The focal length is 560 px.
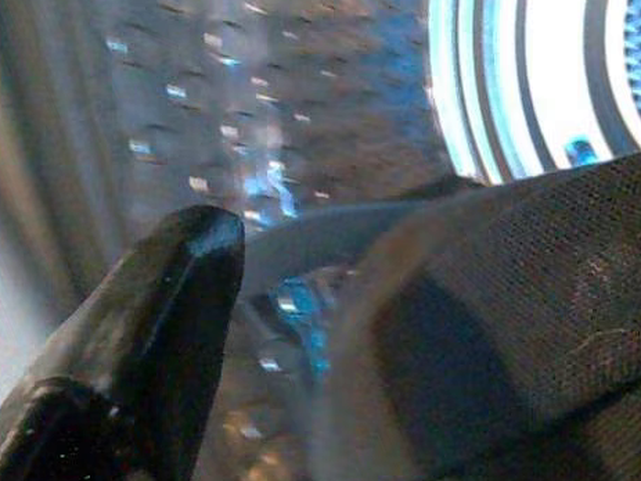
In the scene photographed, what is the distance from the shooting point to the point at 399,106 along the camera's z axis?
481 mm

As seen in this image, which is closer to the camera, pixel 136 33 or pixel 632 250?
pixel 632 250

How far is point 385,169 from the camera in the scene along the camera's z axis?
47.9 centimetres

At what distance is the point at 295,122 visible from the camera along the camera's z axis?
418mm

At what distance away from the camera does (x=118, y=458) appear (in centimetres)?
6.2

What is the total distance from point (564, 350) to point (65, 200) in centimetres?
20.9

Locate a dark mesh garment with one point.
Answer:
(578,302)

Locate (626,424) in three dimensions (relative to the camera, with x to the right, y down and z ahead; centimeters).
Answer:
(4.3, 2.6, 7.7)

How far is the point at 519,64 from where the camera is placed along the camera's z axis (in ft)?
1.554

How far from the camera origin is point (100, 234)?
0.793ft

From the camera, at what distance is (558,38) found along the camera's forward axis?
0.460 metres

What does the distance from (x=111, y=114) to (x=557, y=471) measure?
24.8 centimetres

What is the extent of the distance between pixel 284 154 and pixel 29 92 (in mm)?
208

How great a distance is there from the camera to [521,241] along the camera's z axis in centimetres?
8.9

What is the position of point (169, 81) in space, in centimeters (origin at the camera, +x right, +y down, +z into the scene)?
(-8.6, -9.1, 32.2)

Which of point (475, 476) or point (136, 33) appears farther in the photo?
point (136, 33)

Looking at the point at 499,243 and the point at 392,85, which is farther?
the point at 392,85

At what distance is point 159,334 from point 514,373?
53mm
